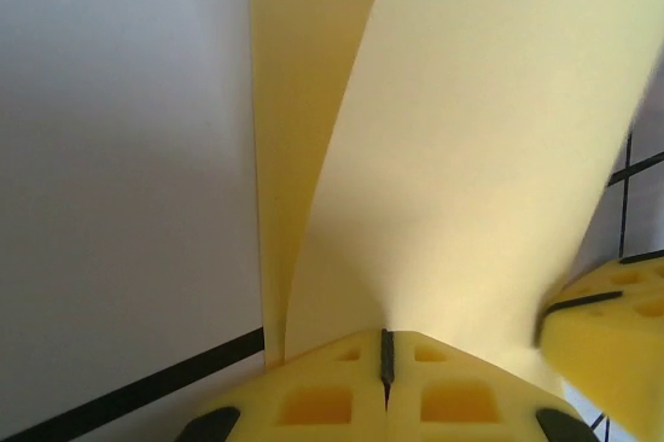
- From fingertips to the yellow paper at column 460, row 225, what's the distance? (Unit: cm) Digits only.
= 3.0
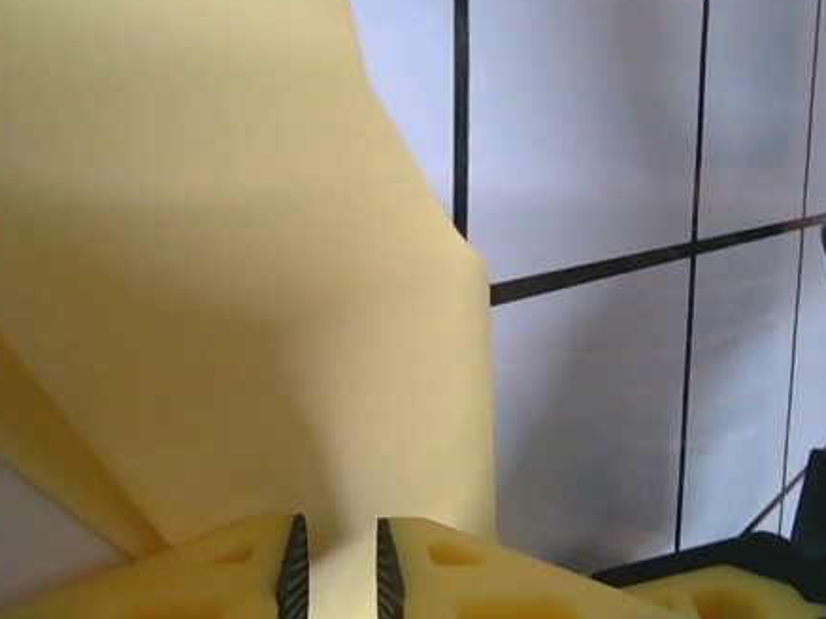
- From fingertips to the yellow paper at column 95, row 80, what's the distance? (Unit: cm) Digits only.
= 6.3
